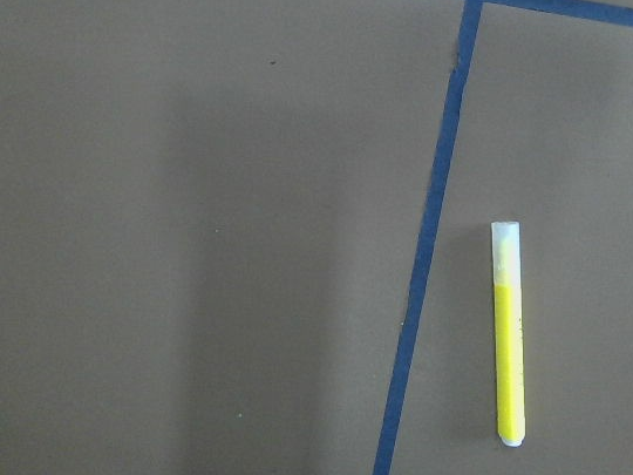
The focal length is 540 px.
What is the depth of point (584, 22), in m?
0.310
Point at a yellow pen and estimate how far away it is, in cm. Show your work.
Location: (508, 334)
Edge pixels: (505, 221), (511, 445)
Apparent size = √((511 − 505)² + (445 − 221)²) = 224 px
Actual size ≈ 13.3 cm
Distance from the camera = focal length × actual size ÷ apparent size = 540 × 13.3 ÷ 224 = 32.1 cm
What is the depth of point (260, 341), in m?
0.334
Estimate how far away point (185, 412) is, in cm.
34.0
